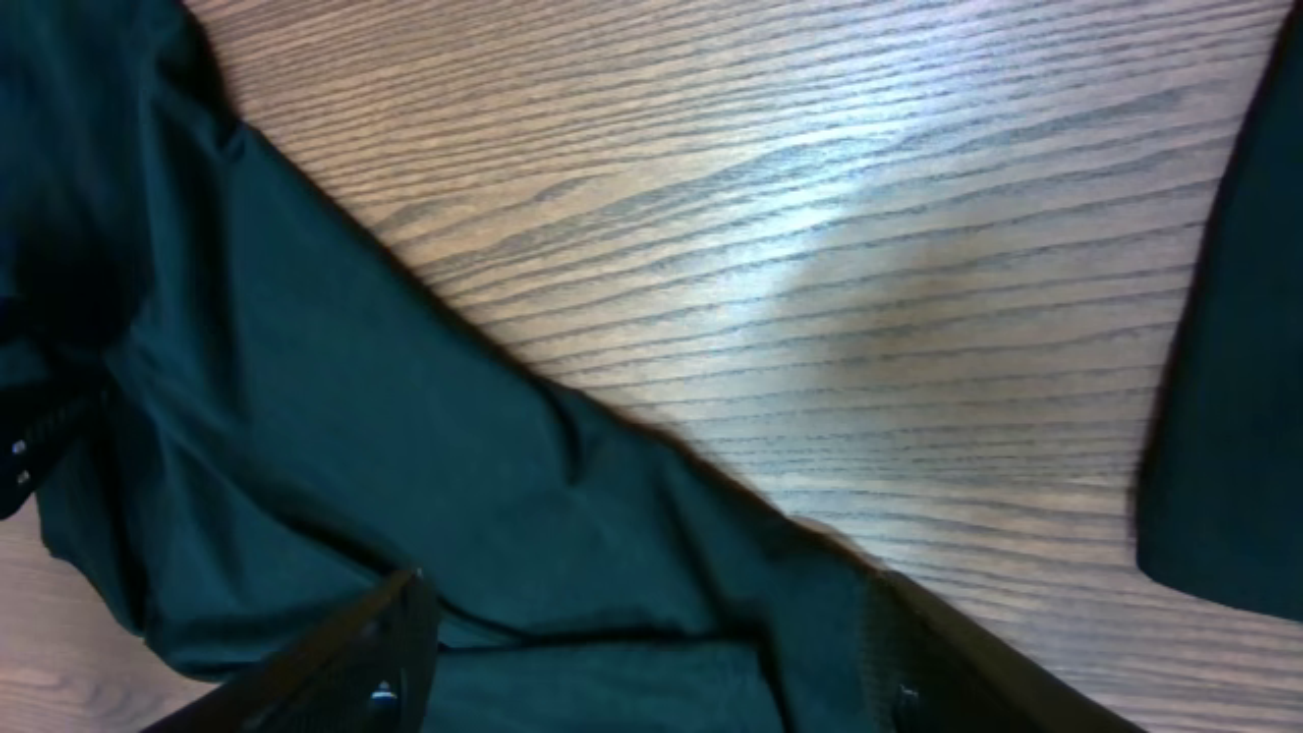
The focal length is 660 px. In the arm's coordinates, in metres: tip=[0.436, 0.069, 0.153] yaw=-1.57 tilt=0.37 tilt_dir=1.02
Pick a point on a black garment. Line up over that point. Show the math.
Black garment: at (367, 426)
Going straight down, the gripper lands at: (785, 362)
Offset right in the picture: about -0.195 m
Offset up in the picture: about -0.048 m
Picture right, in the arm's axes = (cos(yaw), sin(yaw)) = (cos(-1.57), sin(-1.57)) = (0.001, -1.000)
Picture up, in the arm's axes = (-sin(yaw), cos(yaw)) = (1.000, 0.001)
Move = offset right * picture right + offset up * picture up = -0.195 * (0.001, -1.000) + (-0.048) * (1.000, 0.001) = (-0.048, 0.195) m
New position = tip + move = (0.436, 0.069) + (-0.048, 0.195) = (0.388, 0.264) m
Distance to move = sqrt((-0.048)^2 + 0.195^2) = 0.201 m
Already lined up (within 0.02 m)? 0.201 >= 0.02, so no
